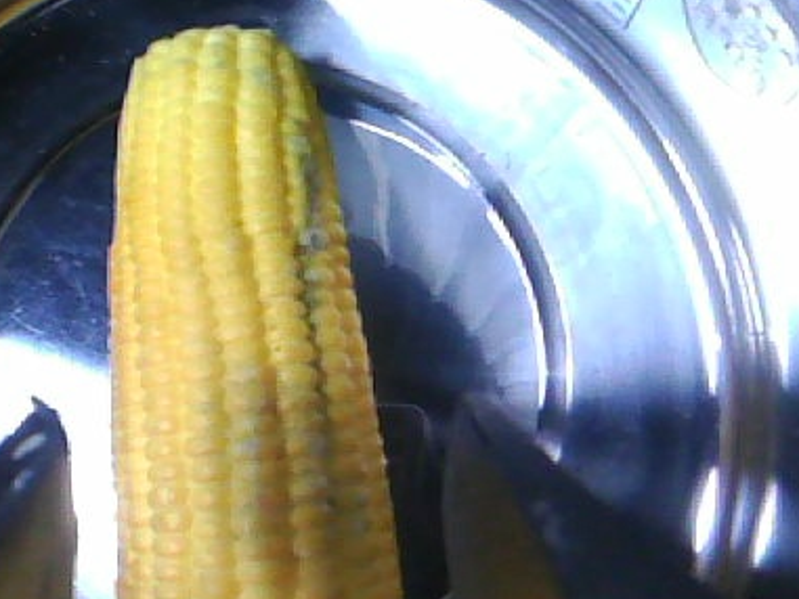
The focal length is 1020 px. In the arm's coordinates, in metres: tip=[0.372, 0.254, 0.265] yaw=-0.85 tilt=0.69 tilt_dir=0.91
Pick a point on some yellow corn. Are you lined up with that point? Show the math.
Yellow corn: pixel (235, 409)
Spot straight below the gripper: (301, 489)
Error right in the picture ≈ -0.010 m
Error up in the picture ≈ 0.013 m
Picture right, in the arm's axes = (cos(yaw), sin(yaw)) = (cos(-0.85), sin(-0.85)) = (0.660, -0.751)
Picture up, in the arm's axes = (-sin(yaw), cos(yaw)) = (0.751, 0.660)
Move = error right × picture right + error up × picture up = -0.010 × (0.660, -0.751) + 0.013 × (0.751, 0.660) = (0.003, 0.016) m
New position = tip + move = (0.372, 0.254) + (0.003, 0.016) = (0.375, 0.270) m
Distance to move = √(0.003² + 0.016²) = 0.016 m
Lined up (within 0.02 m)? 0.016 < 0.02, so yes
